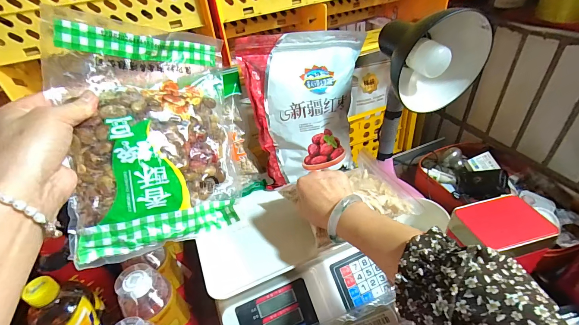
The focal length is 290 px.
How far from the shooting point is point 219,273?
426mm

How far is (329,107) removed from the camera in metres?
0.495

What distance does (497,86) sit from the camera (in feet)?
1.938

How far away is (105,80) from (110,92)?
1.2cm

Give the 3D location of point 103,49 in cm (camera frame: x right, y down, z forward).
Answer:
(-17.8, -10.8, 27.8)

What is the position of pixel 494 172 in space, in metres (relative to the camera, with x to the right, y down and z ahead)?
(0.366, 0.017, 0.517)

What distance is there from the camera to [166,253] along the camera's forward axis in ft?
1.400

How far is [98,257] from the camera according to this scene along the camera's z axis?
0.848ft

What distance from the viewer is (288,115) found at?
0.489 meters

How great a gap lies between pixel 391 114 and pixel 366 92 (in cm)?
18.7

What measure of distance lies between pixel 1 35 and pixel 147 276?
13.58 inches

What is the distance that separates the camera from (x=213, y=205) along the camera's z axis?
1.091 feet

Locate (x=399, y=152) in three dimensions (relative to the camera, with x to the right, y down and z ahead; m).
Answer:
(0.293, -0.027, 0.769)

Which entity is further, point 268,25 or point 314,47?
point 268,25

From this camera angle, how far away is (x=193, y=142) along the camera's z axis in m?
0.313

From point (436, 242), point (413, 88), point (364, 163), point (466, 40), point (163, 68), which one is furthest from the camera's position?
point (364, 163)

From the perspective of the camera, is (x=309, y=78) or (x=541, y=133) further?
(x=541, y=133)

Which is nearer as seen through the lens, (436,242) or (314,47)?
(436,242)

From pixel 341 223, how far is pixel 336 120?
225 millimetres

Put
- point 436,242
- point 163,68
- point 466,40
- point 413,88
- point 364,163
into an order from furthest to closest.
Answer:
1. point 364,163
2. point 413,88
3. point 466,40
4. point 163,68
5. point 436,242

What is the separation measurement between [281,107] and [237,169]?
0.132 m

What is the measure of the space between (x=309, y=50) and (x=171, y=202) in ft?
1.127

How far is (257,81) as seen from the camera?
47.9cm
